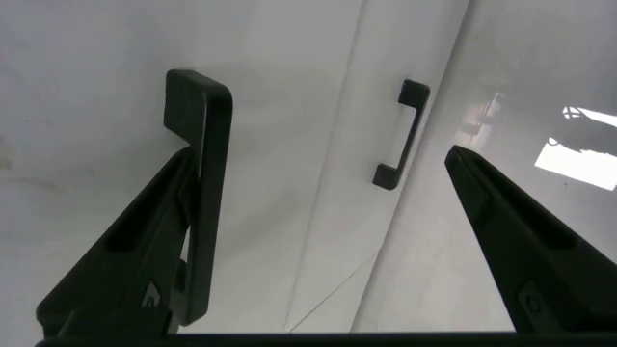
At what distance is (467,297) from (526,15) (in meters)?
0.390

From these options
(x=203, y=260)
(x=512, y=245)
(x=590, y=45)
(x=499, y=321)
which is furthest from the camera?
(x=499, y=321)

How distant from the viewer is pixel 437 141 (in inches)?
17.97

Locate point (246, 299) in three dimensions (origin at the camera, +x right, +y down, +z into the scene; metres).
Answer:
(-0.046, 0.086, 0.227)

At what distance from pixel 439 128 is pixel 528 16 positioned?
0.528 feet

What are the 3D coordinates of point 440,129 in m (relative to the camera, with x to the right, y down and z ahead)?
(0.186, -0.071, 0.451)

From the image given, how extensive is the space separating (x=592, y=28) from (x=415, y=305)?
44.2cm

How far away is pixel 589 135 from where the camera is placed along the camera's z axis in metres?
0.360

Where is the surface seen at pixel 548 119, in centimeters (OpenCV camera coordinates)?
(28.6, -7.3, 37.9)

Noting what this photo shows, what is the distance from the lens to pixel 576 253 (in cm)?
8.1

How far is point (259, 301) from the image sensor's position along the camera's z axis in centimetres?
24.6

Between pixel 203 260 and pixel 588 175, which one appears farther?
pixel 588 175

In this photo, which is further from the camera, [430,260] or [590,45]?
[430,260]

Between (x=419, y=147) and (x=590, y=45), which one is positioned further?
(x=419, y=147)

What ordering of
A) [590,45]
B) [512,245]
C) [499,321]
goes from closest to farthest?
[512,245], [590,45], [499,321]

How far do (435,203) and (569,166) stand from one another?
0.166m

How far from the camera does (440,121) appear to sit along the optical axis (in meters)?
0.449

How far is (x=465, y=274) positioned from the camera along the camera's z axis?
478 millimetres

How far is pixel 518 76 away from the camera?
387 mm

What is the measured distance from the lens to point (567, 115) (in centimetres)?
36.7

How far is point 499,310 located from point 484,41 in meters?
0.377

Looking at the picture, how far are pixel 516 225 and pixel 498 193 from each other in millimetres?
15

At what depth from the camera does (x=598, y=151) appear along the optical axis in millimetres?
358
